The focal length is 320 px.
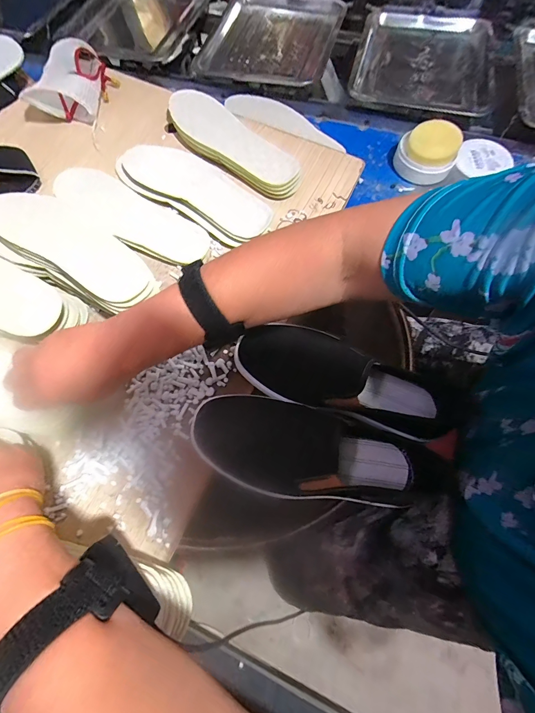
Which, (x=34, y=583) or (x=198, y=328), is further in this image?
(x=198, y=328)

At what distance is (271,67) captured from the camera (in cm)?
81.6

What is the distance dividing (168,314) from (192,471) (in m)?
0.181

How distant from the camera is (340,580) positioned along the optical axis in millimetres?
422

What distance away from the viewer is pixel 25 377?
0.883 feet

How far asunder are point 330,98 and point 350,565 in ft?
6.755

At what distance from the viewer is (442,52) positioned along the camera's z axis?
0.747 meters

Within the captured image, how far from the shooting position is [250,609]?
0.821 metres

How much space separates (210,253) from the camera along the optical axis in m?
0.451

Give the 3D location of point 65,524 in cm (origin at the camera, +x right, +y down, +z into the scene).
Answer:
(-20.1, 16.7, 32.1)

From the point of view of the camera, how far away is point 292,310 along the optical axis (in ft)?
0.897

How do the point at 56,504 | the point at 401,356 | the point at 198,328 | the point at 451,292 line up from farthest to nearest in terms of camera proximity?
the point at 401,356, the point at 56,504, the point at 198,328, the point at 451,292

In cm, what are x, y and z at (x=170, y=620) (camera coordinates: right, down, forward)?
(-7.9, 21.3, 26.5)

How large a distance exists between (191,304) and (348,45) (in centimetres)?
97.1

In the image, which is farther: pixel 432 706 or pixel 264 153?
pixel 432 706

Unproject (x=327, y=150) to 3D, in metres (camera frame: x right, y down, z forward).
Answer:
(0.103, -0.359, 0.552)

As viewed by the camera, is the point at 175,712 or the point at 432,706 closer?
the point at 175,712

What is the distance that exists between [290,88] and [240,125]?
212mm

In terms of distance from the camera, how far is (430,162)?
563 millimetres

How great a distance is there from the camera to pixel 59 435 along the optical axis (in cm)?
35.1

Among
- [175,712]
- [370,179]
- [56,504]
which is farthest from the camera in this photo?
[370,179]

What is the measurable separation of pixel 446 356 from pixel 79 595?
53.4cm

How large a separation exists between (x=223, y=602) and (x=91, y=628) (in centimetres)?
80.5
